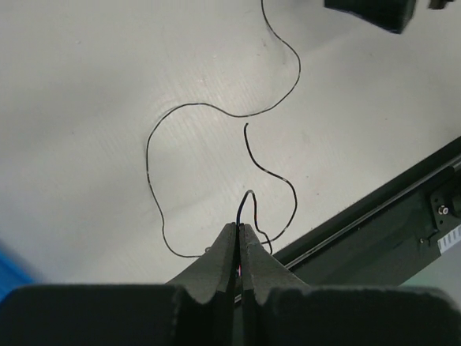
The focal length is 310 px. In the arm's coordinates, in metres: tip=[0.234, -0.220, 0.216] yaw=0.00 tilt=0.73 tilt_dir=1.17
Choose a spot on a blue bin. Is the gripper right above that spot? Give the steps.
Blue bin: pixel (5, 276)
Where the gripper would land: (175, 171)
Gap right in the image ≈ -0.168 m
Gap up in the image ≈ -0.093 m
Image right, in the arm's axes = (cos(yaw), sin(yaw)) = (cos(0.00), sin(0.00)) = (1.000, 0.000)
Image up, in the arm's axes = (-sin(yaw), cos(yaw)) = (0.000, 1.000)
Move = gap right · image right + gap up · image up = -0.168 · (1.000, 0.000) + (-0.093) · (0.000, 1.000) = (-0.168, -0.093) m
Target = tip + move = (0.234, -0.220) + (-0.168, -0.093) = (0.066, -0.313) m
Distance to move = √((-0.168)² + (-0.093)²) = 0.192 m
Lined up (within 0.02 m)? 0.192 ≥ 0.02, so no
